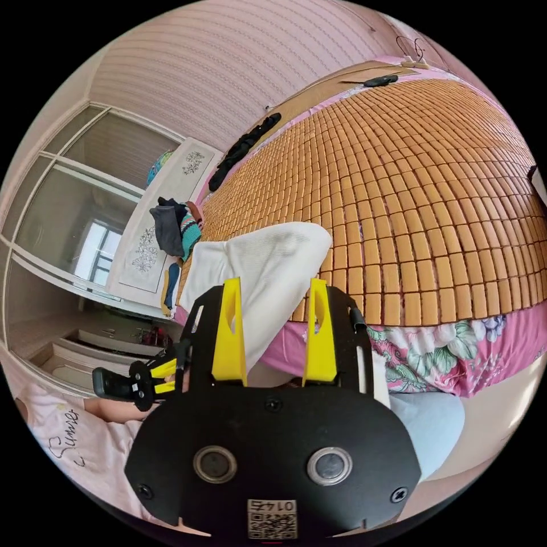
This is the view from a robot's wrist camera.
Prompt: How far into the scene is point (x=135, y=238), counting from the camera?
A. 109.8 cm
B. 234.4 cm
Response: A

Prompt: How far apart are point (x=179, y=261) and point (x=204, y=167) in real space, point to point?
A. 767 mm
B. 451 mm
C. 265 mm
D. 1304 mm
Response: D

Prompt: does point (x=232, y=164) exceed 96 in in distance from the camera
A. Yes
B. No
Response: B

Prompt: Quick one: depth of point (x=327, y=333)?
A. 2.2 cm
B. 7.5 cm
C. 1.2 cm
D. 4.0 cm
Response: B

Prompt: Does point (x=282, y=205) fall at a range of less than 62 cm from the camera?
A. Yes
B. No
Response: A

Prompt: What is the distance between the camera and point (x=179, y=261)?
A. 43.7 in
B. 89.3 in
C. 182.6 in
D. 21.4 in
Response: A

